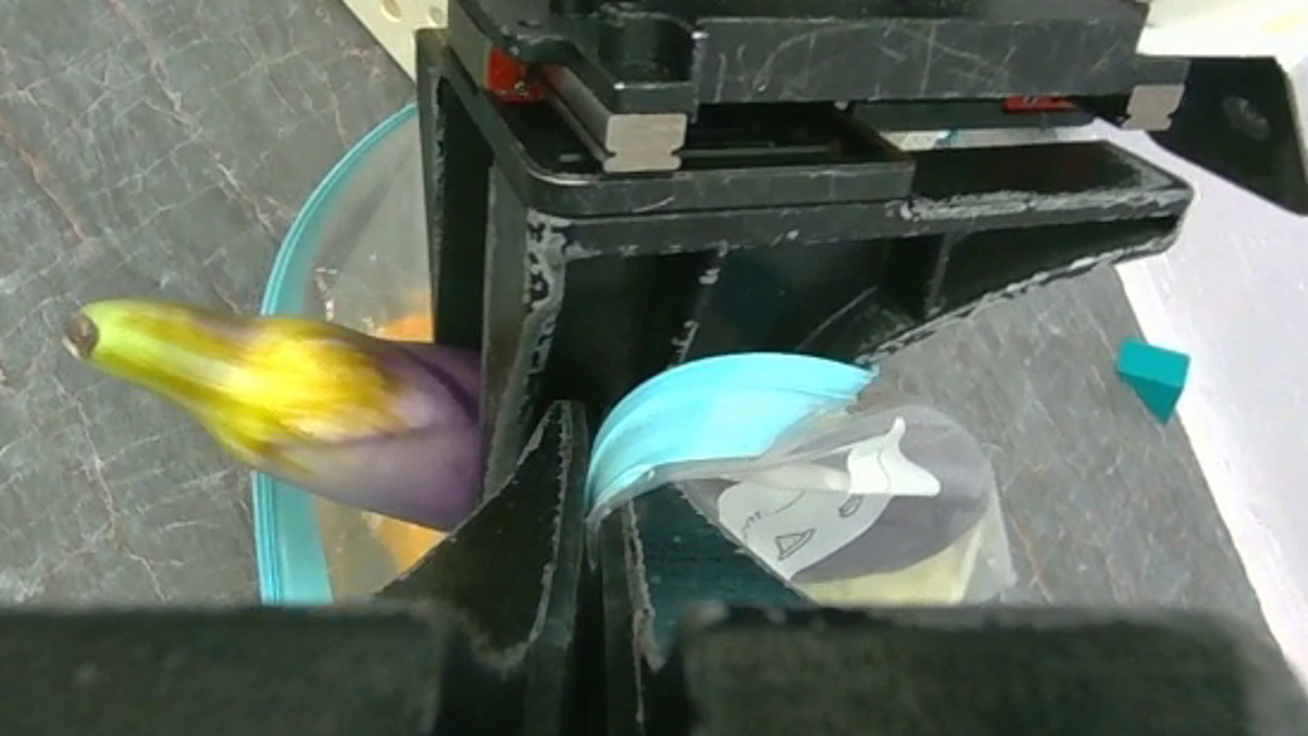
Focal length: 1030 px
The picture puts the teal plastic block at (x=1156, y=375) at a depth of 563 mm.
